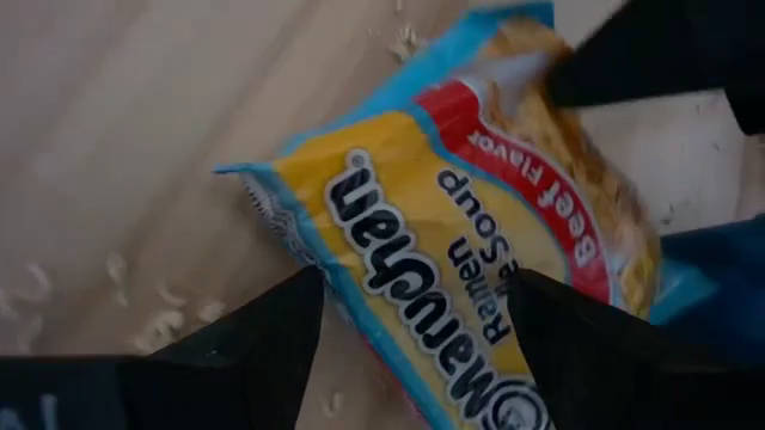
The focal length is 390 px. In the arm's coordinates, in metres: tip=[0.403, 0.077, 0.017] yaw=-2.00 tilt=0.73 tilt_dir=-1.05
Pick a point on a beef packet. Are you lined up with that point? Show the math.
Beef packet: pixel (478, 228)
Going straight down, the gripper lands at: (421, 286)
Error right in the image ≈ 0.006 m
Error up in the image ≈ 0.014 m
Image right, in the arm's axes = (cos(yaw), sin(yaw)) = (cos(-2.00), sin(-2.00)) = (-0.416, -0.909)
Image up, in the arm's axes = (-sin(yaw), cos(yaw)) = (0.909, -0.416)
Move = error right × image right + error up × image up = 0.006 × (-0.416, -0.909) + 0.014 × (0.909, -0.416) = (0.010, -0.011) m
New position = tip + move = (0.403, 0.077) + (0.010, -0.011) = (0.413, 0.066) m
Length of the move = √(0.010² + (-0.011)²) = 0.015 m
Lined up (within 0.02 m)? 0.015 < 0.02, so yes
